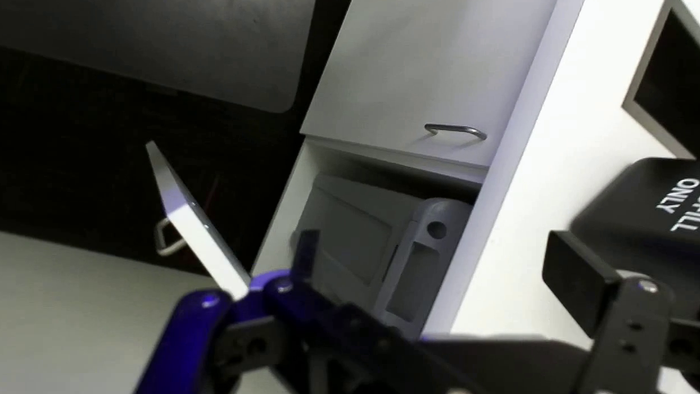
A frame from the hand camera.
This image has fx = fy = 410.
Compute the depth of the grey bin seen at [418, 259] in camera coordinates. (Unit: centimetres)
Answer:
approx. 65.6 cm
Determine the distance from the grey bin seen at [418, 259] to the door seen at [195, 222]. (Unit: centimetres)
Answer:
approx. 38.2 cm
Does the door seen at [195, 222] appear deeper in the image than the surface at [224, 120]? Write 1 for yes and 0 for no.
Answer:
0
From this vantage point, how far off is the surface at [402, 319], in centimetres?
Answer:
approx. 64.0 cm
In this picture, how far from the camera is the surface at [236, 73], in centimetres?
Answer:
approx. 42.6 cm
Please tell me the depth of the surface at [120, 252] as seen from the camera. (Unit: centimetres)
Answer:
approx. 117.6 cm
